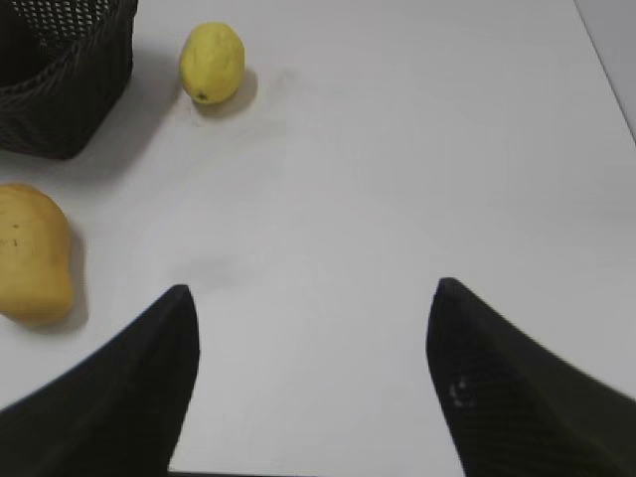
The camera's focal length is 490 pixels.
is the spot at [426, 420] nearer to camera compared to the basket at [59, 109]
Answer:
Yes.
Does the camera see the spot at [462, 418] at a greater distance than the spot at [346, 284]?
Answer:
No.
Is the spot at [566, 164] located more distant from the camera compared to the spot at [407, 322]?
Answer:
Yes.
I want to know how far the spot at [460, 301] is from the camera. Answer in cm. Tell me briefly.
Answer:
10.6 cm from the camera.
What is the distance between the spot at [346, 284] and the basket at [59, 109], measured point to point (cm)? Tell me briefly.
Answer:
Looks like 26.0 cm.
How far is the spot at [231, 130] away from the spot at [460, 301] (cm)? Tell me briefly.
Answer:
Just about 38.4 cm.
